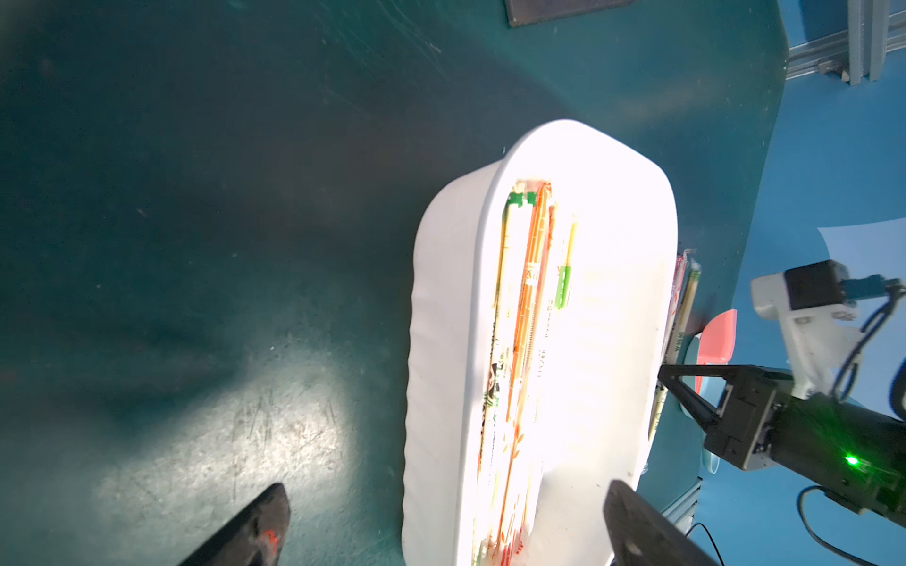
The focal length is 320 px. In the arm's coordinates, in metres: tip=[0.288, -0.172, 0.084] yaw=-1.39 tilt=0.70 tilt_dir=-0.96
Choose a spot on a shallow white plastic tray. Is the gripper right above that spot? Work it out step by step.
Shallow white plastic tray: pixel (605, 356)
Spot straight below the gripper: (358, 385)
Offset right in the picture ≈ 0.163 m
Offset up in the picture ≈ -0.015 m, after correcting for the viewing angle (in raw pixels, the point is above the landing spot)
Picture right, in the arm's axes = (cos(yaw), sin(yaw)) = (cos(-1.39), sin(-1.39)) = (0.180, -0.984)
Picture up, in the arm's axes = (-sin(yaw), cos(yaw)) = (0.984, 0.180)
Move = offset right · picture right + offset up · picture up = 0.163 · (0.180, -0.984) + (-0.015) · (0.984, 0.180) = (0.015, -0.163) m
Target = tip + move = (0.288, -0.172) + (0.015, -0.163) = (0.303, -0.335) m
Length of the move = √(0.015² + (-0.163)²) = 0.164 m
Lined up (within 0.02 m)? 0.164 ≥ 0.02, so no
